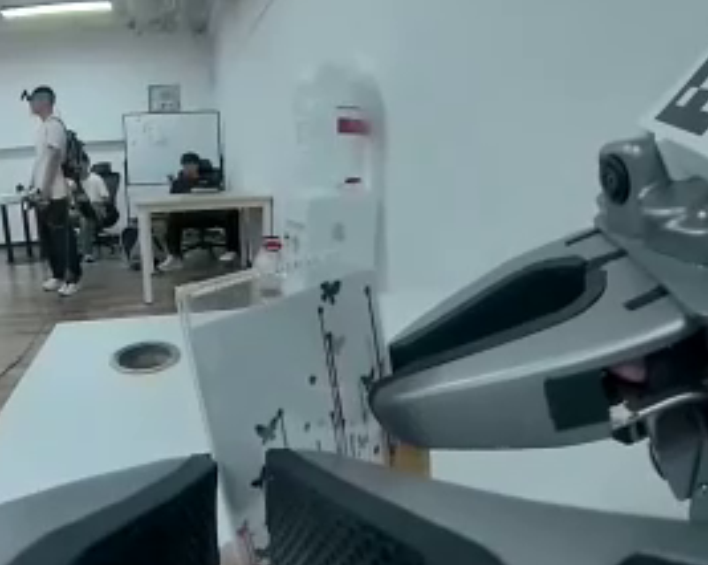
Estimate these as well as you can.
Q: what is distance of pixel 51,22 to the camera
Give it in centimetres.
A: 331.2
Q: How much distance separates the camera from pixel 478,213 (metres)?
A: 1.093
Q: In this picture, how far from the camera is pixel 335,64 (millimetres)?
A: 1366
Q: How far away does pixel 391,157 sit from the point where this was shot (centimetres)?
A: 142.5
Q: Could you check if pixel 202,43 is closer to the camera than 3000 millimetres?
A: No.
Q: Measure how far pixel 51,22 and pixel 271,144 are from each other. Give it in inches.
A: 144.2
